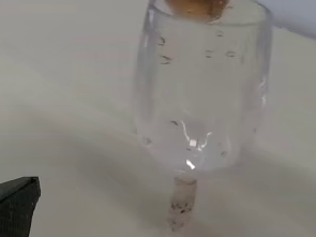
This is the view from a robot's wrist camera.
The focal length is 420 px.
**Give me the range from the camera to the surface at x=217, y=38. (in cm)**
Somewhere near 18.7 centimeters.

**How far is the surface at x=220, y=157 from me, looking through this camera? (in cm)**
About 21.9 centimeters from the camera.

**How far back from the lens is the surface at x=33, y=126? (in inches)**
Close to 16.0 inches.

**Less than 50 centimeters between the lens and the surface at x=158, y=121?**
Yes

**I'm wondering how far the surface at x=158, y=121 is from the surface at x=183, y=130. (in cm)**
approx 1.4 centimeters

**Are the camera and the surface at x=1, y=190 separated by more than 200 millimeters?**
No

